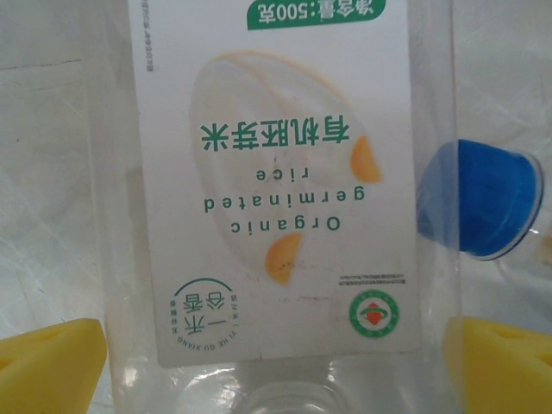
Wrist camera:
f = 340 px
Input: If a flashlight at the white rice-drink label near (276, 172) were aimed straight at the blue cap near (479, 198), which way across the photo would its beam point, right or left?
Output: right
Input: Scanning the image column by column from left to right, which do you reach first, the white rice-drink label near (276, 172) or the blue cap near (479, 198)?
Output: the white rice-drink label
